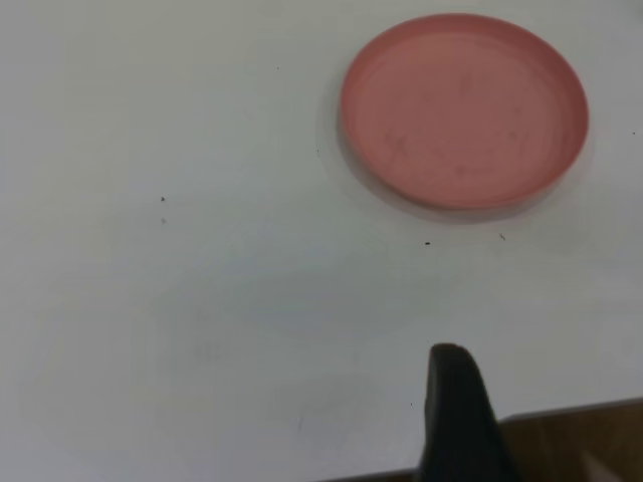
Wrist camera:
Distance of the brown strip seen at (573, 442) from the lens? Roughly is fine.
41 cm
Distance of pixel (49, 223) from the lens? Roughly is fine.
49 cm
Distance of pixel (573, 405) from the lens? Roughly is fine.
42 cm
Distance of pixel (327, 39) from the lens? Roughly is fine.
57 cm
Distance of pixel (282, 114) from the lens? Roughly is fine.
53 cm
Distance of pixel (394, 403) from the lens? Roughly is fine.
42 cm
